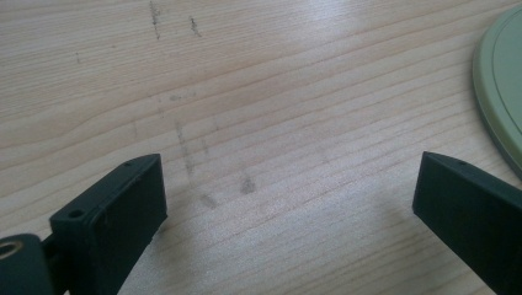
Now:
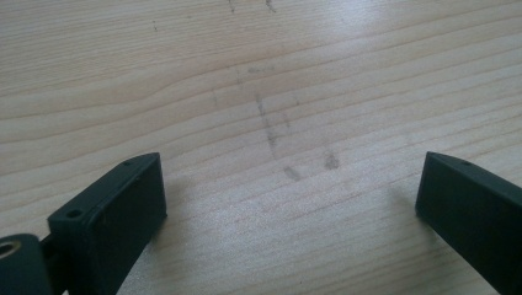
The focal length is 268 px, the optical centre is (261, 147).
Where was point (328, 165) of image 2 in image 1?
[244, 189]
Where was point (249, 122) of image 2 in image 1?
[168, 151]
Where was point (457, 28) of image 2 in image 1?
[375, 42]
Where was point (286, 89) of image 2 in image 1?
[206, 114]
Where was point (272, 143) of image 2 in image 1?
[190, 171]
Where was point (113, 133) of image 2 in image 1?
[28, 173]
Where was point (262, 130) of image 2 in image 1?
[181, 159]
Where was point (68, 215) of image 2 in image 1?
on the gripper
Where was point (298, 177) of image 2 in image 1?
[214, 205]
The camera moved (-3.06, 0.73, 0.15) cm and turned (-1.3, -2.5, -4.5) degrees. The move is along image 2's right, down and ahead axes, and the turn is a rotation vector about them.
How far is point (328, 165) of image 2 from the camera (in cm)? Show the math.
In image 1: (244, 189)
Lens distortion: small
Corrected for the turn = (244, 189) rotated by (1.3, 2.5, 4.5) degrees = (253, 182)
Shift in x = 253 - 328 = -75 px
Pixels from centre = 253 - 261 = -8 px
Depth = (focal length * move right - pixels from centre * move ahead) / shift = (268 * (-3.06) - (-8) * 0.15) / (-75) = (-820.08 - (-1.2)) / (-75) = -818.88 / (-75) = 10.9 cm
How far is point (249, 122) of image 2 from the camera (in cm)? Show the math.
In image 1: (168, 151)
Lens distortion: small
Corrected for the turn = (168, 151) rotated by (1.3, 2.5, 4.5) degrees = (181, 138)
Shift in x = 181 - 249 = -68 px
Pixels from centre = 181 - 261 = -80 px
Depth = (focal length * move right - pixels from centre * move ahead) / shift = (268 * (-3.06) - (-80) * 0.15) / (-68) = (-820.08 - (-12)) / (-68) = -808.08 / (-68) = 11.9 cm
